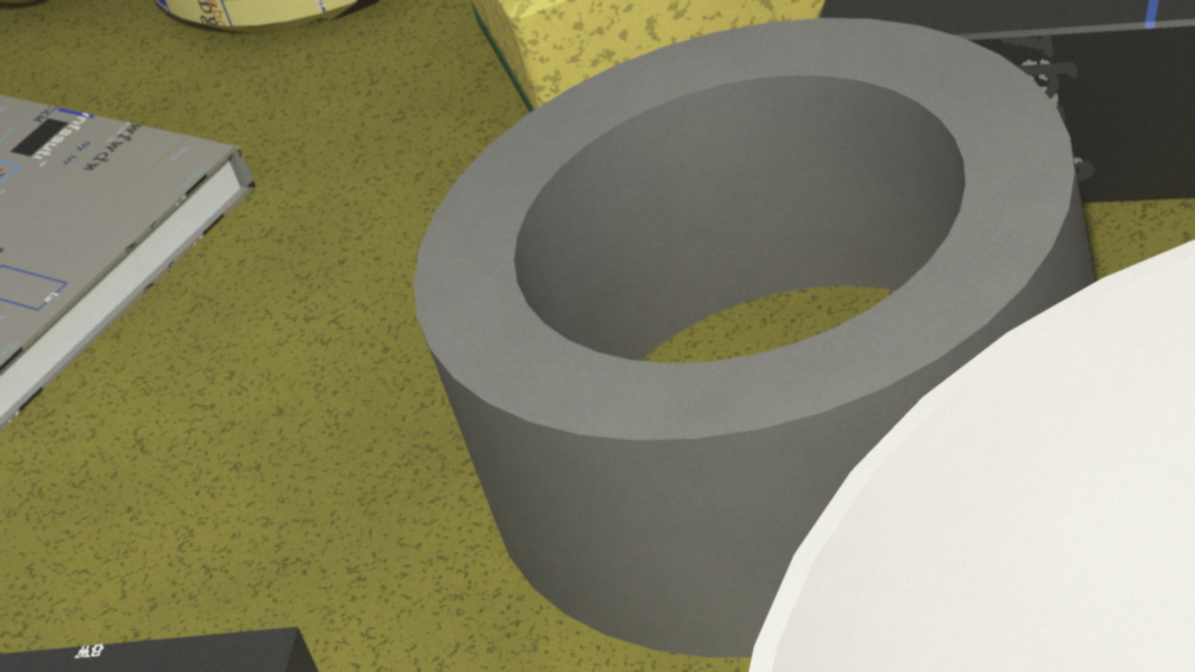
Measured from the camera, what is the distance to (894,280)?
48.8cm

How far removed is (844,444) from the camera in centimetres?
39.9

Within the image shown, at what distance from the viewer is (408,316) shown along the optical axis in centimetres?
52.1

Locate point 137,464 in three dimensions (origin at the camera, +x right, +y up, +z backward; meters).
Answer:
(-0.088, -0.024, -0.507)

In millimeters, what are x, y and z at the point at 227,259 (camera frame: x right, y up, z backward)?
(-77, 16, -553)

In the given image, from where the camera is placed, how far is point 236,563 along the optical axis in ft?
1.566

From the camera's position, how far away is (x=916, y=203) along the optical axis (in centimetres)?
46.9

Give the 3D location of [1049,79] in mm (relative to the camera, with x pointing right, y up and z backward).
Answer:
(81, 46, -478)

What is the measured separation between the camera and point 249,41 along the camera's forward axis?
620mm

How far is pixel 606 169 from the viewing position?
47.0 cm

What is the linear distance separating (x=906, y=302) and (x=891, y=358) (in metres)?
0.013

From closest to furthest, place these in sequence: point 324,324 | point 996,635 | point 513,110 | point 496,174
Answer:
point 996,635, point 496,174, point 324,324, point 513,110

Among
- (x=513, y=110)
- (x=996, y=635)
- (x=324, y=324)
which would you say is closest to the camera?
(x=996, y=635)

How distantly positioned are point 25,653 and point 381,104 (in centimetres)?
21.5

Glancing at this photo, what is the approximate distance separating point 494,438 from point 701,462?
0.130 feet

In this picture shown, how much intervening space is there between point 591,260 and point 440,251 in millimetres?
34

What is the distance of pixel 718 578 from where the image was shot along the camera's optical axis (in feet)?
1.367

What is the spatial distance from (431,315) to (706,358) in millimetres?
70

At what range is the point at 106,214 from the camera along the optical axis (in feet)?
1.823

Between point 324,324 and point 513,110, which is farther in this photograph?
point 513,110

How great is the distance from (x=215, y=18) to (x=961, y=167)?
233 mm

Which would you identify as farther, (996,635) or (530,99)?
(530,99)

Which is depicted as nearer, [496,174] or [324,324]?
[496,174]
